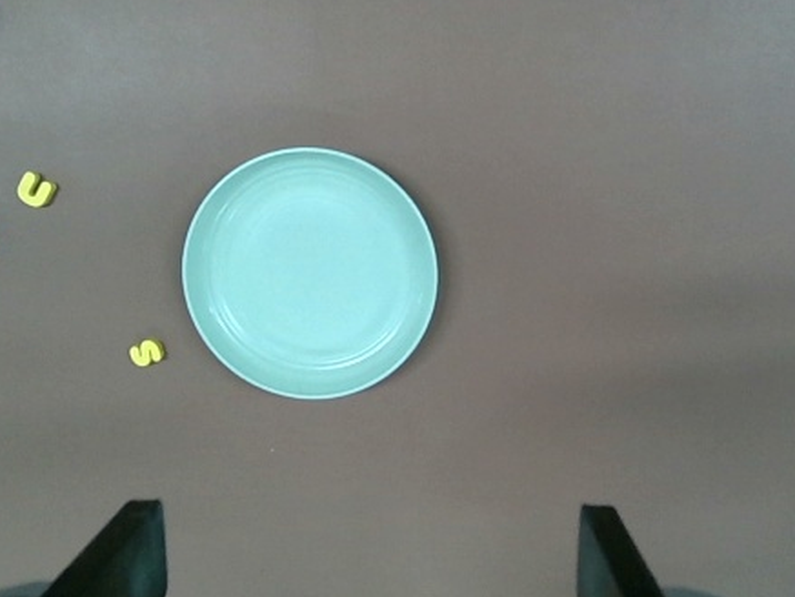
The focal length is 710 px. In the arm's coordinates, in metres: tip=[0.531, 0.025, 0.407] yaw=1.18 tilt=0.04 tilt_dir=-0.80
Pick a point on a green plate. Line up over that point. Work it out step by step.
Green plate: at (310, 273)
Going straight down, the gripper lands at: (413, 266)
Offset right in the picture ≈ -0.084 m
Offset up in the picture ≈ -0.006 m
Picture right, in the arm's axes = (cos(yaw), sin(yaw)) = (cos(1.18), sin(1.18)) = (0.381, 0.925)
Picture up, in the arm's axes = (-sin(yaw), cos(yaw)) = (-0.925, 0.381)
Move = offset right * picture right + offset up * picture up = -0.084 * (0.381, 0.925) + (-0.006) * (-0.925, 0.381) = (-0.026, -0.080) m
New position = tip + move = (0.531, 0.025) + (-0.026, -0.080) = (0.505, -0.055) m
Length of the move = sqrt((-0.026)^2 + (-0.080)^2) = 0.084 m
Lined up already (within 0.02 m)? 0.084 >= 0.02, so no
